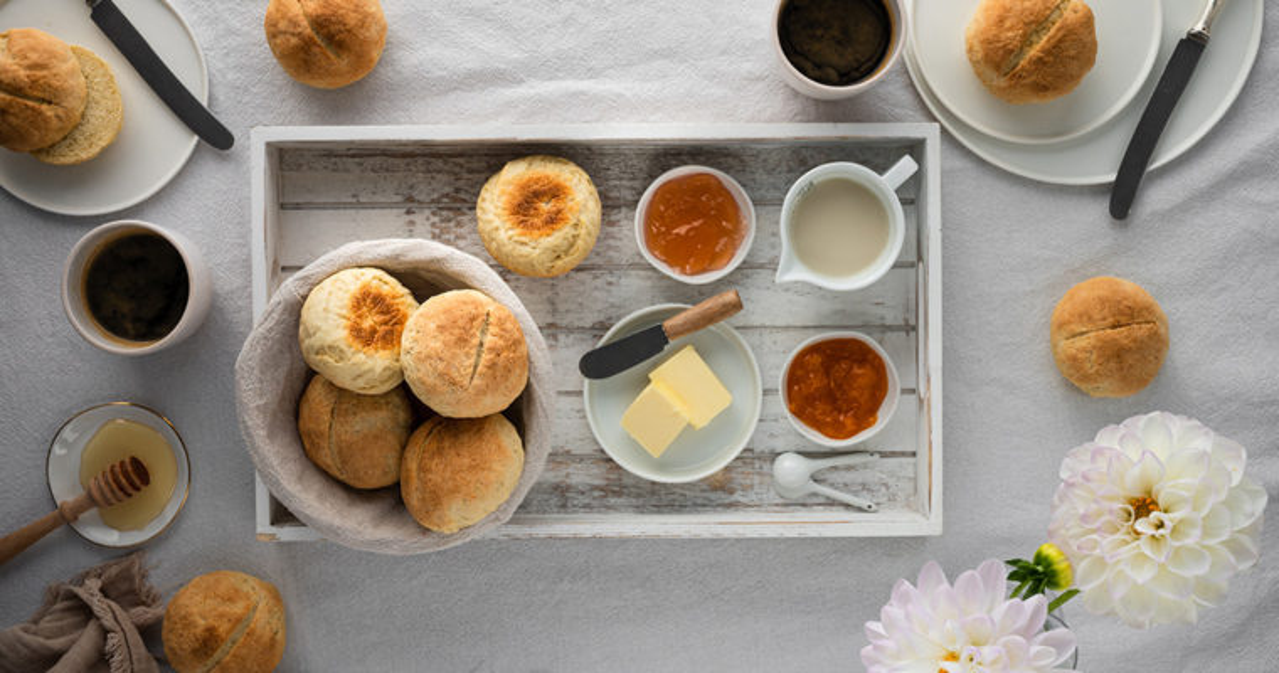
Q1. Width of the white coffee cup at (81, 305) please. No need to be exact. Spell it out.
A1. nine centimetres

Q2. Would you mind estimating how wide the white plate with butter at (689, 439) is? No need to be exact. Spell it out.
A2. twelve centimetres

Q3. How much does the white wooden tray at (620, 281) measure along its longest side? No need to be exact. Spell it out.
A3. forty-seven centimetres

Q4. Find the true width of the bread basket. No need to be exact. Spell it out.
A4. eighteen centimetres

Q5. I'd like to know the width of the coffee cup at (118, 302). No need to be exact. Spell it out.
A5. nine centimetres

